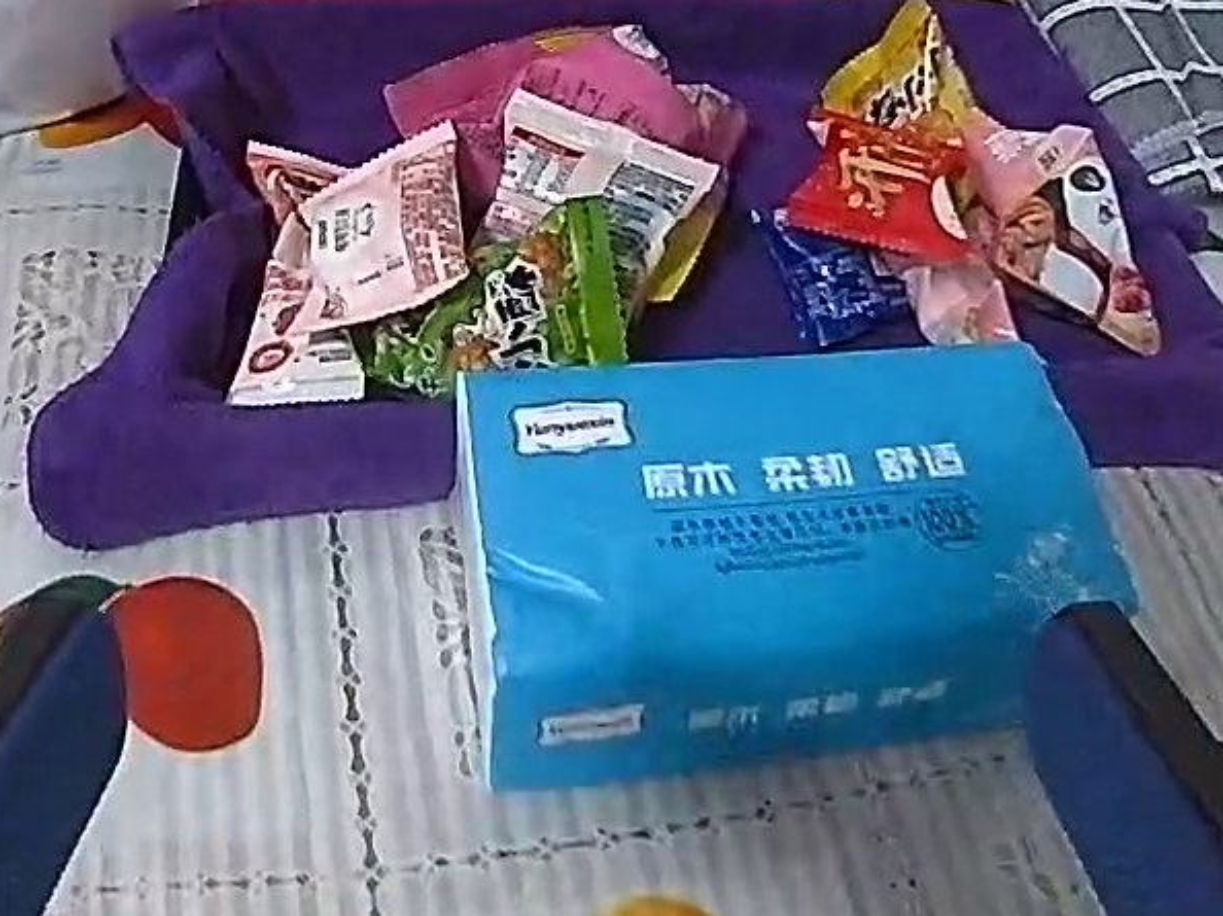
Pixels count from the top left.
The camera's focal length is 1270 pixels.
will need to grip the pale pink packet located at (386,223), how wide is it
(Unit: millimeters) No need to be exact. Return JSON.
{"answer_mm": 45}
Let me know the depth of the purple towel. (Unit: millimeters) No need to be exact. Return JSON.
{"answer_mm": 315}
Width across the blue tissue pack, please. (Unit: millimeters) No need to be exact. Return JSON.
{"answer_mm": 97}
what's the real distance the blue tissue pack located at (717,556) to the purple towel located at (134,455)
(Unit: millimeters) No need to be exact. Return JSON.
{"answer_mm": 153}
